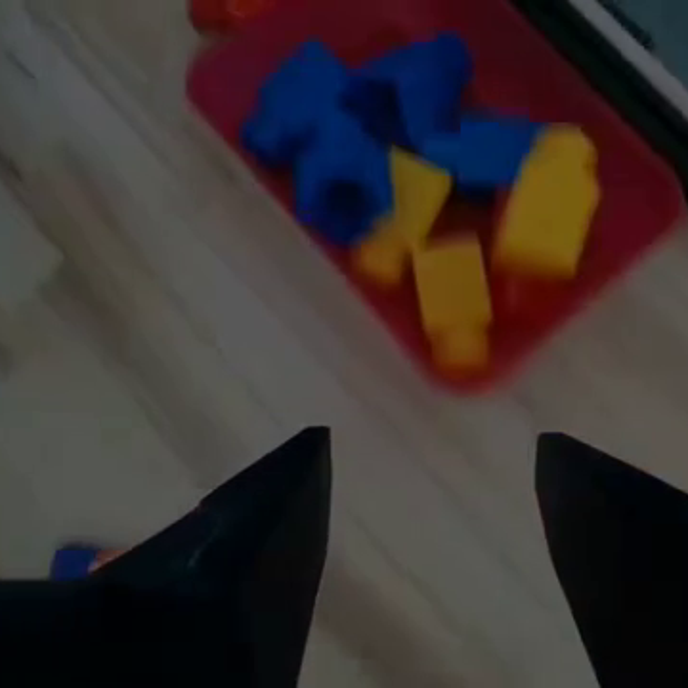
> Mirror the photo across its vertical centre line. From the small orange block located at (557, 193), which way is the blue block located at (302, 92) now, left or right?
Right
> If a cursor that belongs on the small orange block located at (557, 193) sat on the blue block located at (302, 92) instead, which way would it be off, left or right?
Left
